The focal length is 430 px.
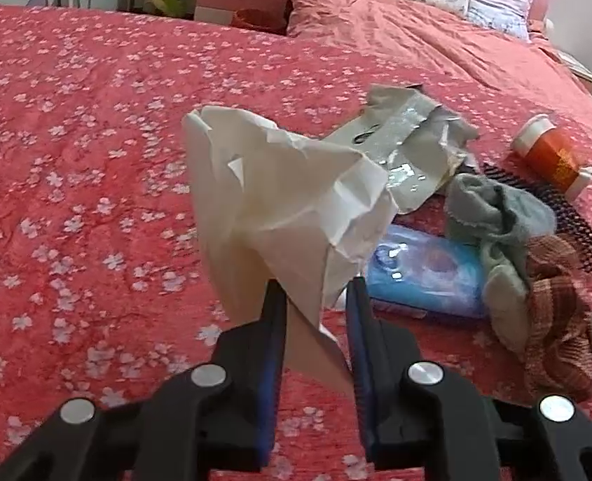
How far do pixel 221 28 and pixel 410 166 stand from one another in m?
0.305

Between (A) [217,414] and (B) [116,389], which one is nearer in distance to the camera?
(A) [217,414]

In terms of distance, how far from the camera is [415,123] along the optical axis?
0.908 feet

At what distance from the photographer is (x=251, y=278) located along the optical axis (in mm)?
128

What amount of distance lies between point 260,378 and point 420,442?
32 millimetres

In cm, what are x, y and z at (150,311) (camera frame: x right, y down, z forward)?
(-6.8, 3.5, 19.5)

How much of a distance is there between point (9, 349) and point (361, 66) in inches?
16.99

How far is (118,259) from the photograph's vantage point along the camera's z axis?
209mm

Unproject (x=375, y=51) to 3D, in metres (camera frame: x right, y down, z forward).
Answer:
(0.235, -0.562, 1.189)

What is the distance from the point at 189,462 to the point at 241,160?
0.089 meters

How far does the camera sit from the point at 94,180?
0.241 meters

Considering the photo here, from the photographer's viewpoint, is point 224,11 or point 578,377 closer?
point 578,377

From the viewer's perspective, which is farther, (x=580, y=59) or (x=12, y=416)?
(x=580, y=59)

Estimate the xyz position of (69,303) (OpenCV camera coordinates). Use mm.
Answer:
(-108, 32, 185)

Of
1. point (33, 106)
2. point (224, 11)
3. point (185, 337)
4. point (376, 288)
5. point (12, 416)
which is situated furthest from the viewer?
point (224, 11)

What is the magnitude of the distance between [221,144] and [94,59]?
0.297 metres

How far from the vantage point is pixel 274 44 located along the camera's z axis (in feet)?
1.441

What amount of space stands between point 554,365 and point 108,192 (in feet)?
0.832

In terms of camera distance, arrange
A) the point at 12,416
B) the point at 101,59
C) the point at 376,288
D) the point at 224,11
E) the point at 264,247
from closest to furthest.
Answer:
the point at 264,247, the point at 12,416, the point at 376,288, the point at 101,59, the point at 224,11

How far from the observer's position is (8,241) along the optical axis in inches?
7.70

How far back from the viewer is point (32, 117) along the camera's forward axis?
26.6 centimetres

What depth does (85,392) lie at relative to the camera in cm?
15.9

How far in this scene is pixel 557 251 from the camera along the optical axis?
199mm
